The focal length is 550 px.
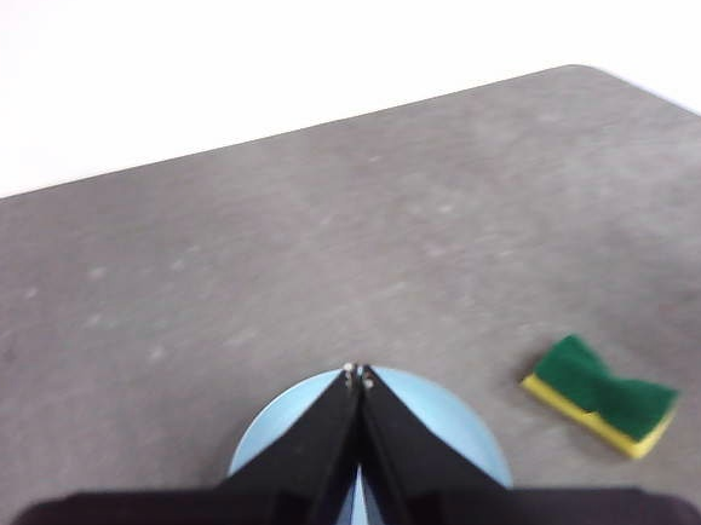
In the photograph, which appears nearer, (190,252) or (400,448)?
(400,448)

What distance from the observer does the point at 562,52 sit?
1.08 m

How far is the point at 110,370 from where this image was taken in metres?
0.50

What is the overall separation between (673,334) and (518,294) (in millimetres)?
155

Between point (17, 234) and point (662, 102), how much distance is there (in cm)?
104.3

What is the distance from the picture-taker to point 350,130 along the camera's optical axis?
0.88 meters

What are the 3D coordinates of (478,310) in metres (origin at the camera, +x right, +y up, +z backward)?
(0.135, -0.050, -0.575)

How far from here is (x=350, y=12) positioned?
2.616 feet

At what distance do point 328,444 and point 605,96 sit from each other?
1086 mm

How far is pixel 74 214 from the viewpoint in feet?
2.24

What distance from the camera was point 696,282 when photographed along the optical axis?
0.62 m

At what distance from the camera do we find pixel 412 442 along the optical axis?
0.09 m

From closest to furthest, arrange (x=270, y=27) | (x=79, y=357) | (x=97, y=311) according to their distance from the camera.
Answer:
(x=79, y=357)
(x=97, y=311)
(x=270, y=27)

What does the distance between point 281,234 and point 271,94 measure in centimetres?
25.6

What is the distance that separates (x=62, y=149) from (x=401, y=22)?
1.691 feet

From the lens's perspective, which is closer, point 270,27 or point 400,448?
point 400,448

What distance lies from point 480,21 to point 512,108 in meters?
0.15

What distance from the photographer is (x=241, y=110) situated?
796 millimetres

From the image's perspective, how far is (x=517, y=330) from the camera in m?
0.55

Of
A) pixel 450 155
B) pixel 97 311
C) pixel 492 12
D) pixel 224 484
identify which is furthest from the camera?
pixel 492 12

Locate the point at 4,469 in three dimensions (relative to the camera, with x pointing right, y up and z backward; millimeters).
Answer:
(-266, -160, -424)

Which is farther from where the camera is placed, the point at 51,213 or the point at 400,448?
the point at 51,213

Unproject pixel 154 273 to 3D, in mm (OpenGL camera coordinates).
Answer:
(-214, -13, -604)
